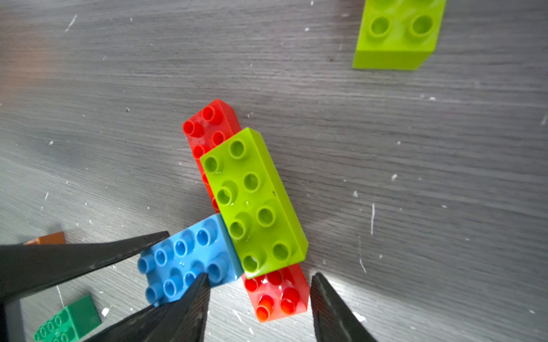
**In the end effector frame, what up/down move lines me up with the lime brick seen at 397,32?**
up: 10.2 centimeters

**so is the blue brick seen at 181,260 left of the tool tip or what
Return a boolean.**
true

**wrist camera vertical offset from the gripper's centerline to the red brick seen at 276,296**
down: 1.6 centimeters

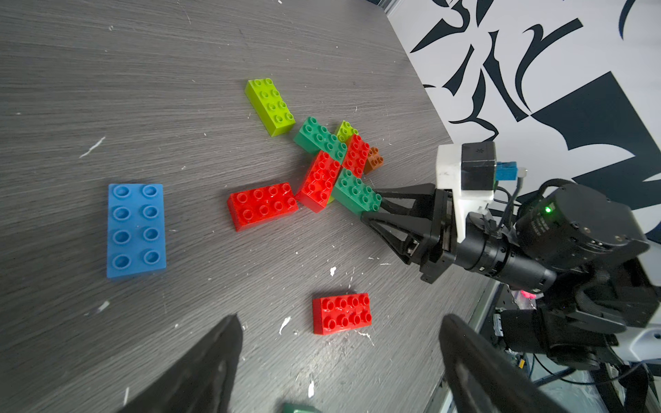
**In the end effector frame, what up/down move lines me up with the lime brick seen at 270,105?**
up: 5.6 centimeters

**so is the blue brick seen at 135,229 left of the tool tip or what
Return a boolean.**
true

